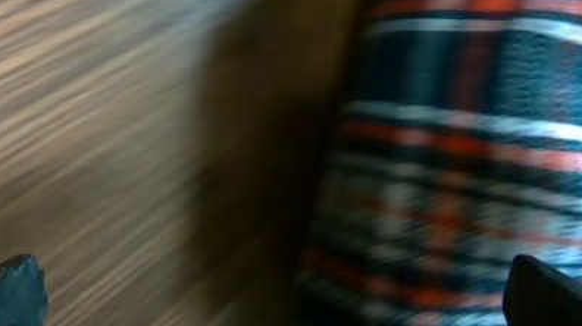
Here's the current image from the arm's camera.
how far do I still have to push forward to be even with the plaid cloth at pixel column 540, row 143 That'd be 2.1 cm.
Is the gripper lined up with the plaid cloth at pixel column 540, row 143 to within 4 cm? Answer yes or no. No.
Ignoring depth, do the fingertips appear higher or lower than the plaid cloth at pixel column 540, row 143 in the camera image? The fingertips are lower in the camera image.
